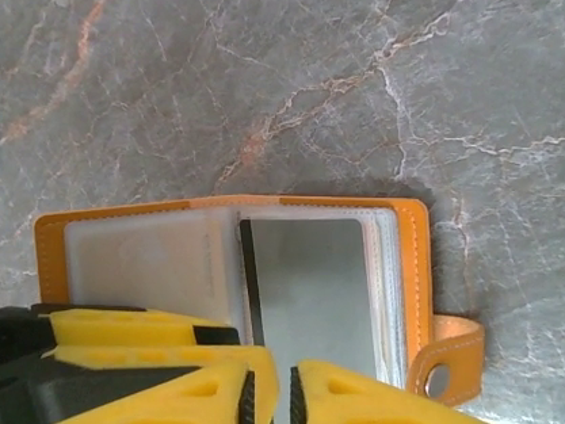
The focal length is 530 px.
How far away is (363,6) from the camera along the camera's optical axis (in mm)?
179

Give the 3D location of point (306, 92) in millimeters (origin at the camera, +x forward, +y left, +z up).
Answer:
(196, -9, 45)

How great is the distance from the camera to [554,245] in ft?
0.529

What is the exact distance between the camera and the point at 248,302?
214mm

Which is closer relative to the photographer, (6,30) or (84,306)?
(84,306)

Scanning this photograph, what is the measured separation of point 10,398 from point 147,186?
14.5 cm

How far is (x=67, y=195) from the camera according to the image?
0.281 metres

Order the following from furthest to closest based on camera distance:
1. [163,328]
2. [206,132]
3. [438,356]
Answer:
[206,132] → [163,328] → [438,356]

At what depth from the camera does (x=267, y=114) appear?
8.15 inches

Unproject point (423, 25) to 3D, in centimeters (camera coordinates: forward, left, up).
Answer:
(17.0, -4.6, 6.1)

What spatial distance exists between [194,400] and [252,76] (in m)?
0.155

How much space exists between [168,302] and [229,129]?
0.242 feet

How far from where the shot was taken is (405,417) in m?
0.071

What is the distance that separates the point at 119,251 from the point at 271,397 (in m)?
0.088

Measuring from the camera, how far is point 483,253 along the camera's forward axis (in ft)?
0.567

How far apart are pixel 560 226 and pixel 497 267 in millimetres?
23

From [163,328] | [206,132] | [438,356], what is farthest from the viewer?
[206,132]

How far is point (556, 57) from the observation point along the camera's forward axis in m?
0.152

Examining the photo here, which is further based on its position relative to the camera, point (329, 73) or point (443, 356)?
point (329, 73)

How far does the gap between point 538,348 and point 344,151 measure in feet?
0.295

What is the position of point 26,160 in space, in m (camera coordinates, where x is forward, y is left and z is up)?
(0.296, 0.146, 0.029)

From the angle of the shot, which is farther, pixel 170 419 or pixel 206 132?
pixel 206 132

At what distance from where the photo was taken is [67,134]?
0.274 m
